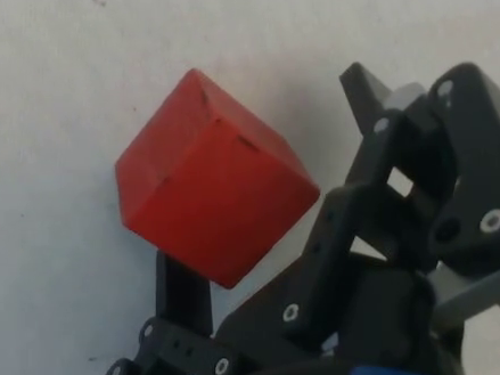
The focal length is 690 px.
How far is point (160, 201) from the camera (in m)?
0.226
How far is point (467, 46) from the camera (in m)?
0.263
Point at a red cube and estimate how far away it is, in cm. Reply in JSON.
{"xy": [212, 184], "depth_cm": 22.5}
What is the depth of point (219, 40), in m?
0.249
